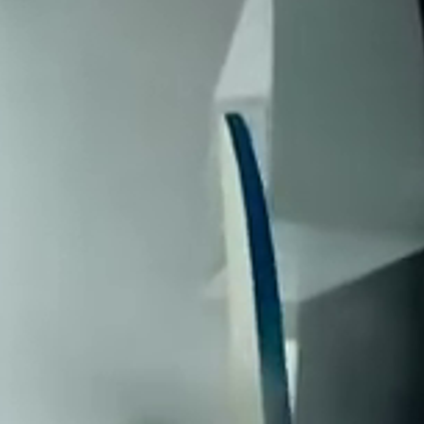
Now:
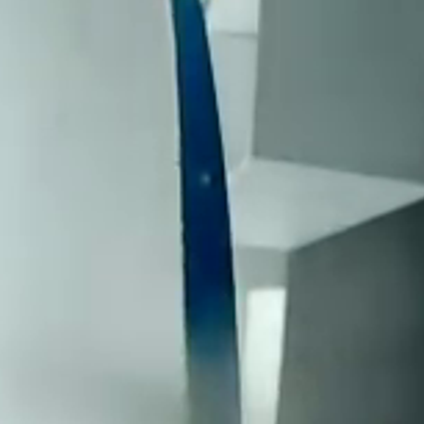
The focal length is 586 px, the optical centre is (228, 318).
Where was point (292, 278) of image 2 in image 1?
[305, 325]
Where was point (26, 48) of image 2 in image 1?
[43, 108]
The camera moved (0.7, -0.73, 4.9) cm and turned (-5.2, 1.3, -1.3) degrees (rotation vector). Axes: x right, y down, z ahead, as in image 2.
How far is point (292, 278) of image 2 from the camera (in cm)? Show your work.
In image 1: (305, 325)
Lens distortion: small
Without the rotation = (305, 325) rotated by (5.2, -1.3, 1.3) degrees = (292, 273)
Disparity in y = 273 - 278 = -5 px, too small to triangulate
Depth by eye ≈ 74.6 cm
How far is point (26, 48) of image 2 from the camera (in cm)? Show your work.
In image 1: (43, 108)
Lens distortion: too large to triangulate
Depth by eye ≈ 153.2 cm
